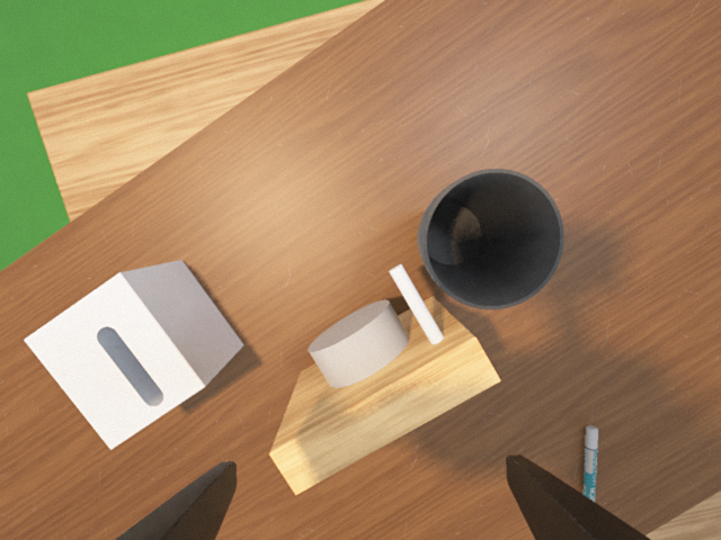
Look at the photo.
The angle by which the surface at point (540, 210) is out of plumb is 4 degrees.
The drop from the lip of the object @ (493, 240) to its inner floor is 8.3 cm.
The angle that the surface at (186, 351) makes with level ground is 89 degrees.
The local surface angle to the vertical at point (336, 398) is 0 degrees.
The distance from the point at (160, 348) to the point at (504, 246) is 19.1 cm.
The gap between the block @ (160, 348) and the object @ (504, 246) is 12.5 cm.
